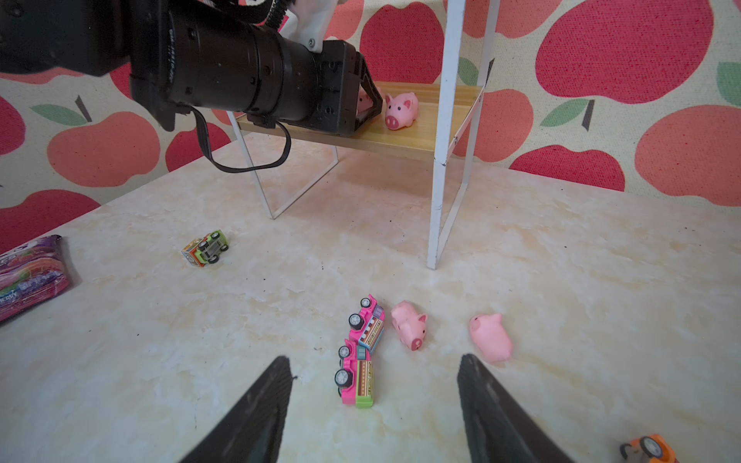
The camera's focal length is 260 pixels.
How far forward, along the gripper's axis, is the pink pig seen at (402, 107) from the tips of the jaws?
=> 23 cm.
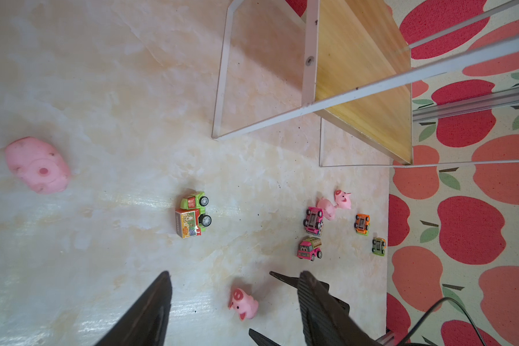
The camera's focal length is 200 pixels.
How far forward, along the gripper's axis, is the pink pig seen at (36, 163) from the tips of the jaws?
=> 8 cm.
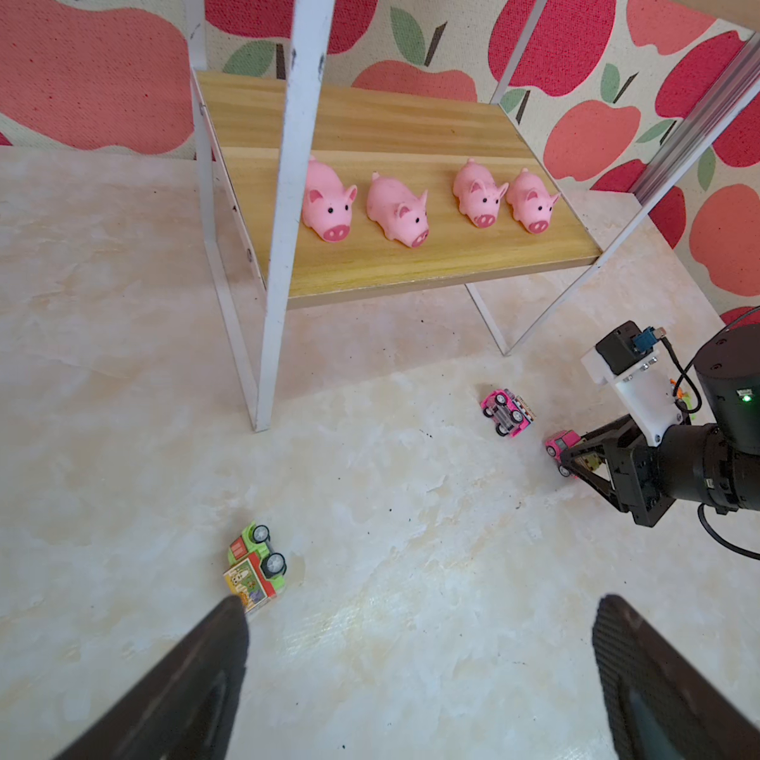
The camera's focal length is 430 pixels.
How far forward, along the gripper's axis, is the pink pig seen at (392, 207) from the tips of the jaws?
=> 23 cm.
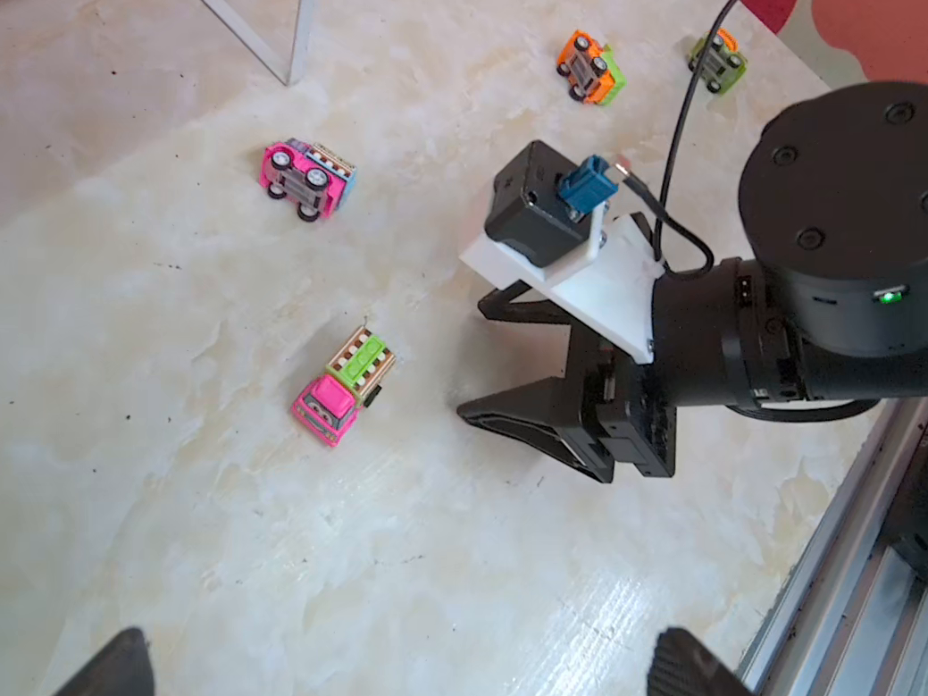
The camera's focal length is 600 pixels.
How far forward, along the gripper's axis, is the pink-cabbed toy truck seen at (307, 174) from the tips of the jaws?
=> 27 cm.
